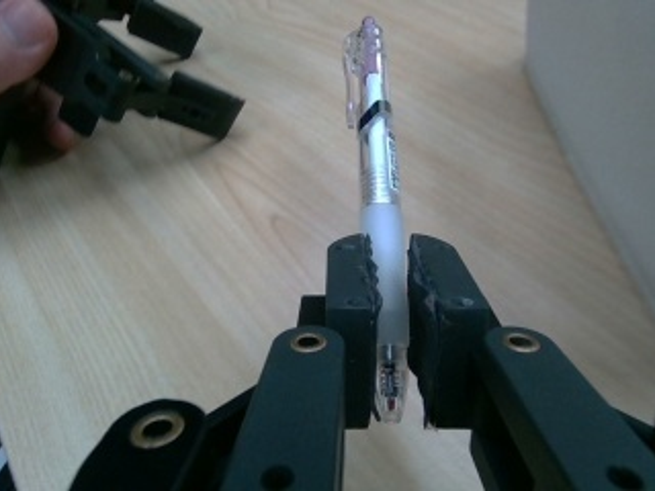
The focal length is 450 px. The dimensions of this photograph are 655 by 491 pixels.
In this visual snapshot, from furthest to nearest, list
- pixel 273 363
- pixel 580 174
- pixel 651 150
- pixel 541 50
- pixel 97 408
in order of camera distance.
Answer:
pixel 541 50 → pixel 580 174 → pixel 97 408 → pixel 651 150 → pixel 273 363

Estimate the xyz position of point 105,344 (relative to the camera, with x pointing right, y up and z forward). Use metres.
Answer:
(-0.086, -0.038, 0.176)

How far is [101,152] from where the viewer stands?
0.824 feet

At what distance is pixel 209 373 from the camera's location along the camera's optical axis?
0.163m

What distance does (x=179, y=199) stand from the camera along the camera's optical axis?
221 millimetres

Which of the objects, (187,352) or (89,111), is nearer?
(187,352)

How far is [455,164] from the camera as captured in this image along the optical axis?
21.1 cm

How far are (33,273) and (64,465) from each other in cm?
9.2

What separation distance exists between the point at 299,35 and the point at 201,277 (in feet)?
0.642

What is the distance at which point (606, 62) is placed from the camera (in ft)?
0.493

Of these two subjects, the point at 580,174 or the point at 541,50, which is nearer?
the point at 580,174

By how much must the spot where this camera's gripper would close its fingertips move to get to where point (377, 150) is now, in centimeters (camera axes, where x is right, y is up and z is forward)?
(0.0, 3.4, 1.7)

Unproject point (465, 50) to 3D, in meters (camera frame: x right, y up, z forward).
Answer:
(0.086, 0.121, 0.270)

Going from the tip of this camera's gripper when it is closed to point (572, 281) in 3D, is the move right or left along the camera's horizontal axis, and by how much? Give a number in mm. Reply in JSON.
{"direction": "right", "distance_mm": 79}

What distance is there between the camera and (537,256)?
0.175 meters

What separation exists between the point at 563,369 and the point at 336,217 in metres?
0.145

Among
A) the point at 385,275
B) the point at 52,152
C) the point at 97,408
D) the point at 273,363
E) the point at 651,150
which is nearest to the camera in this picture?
the point at 273,363

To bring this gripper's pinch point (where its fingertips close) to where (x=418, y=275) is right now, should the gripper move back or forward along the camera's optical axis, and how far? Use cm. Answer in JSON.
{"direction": "back", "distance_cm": 2.5}

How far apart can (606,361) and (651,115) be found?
0.266 feet

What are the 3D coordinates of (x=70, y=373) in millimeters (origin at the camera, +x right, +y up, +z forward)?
(-96, -48, 171)

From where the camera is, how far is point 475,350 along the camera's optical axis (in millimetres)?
73

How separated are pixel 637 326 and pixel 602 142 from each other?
0.070 meters

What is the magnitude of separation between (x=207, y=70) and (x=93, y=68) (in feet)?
0.378

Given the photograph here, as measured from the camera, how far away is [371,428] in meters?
0.144

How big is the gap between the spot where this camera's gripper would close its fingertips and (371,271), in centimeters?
2.1

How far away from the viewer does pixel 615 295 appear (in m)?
0.160
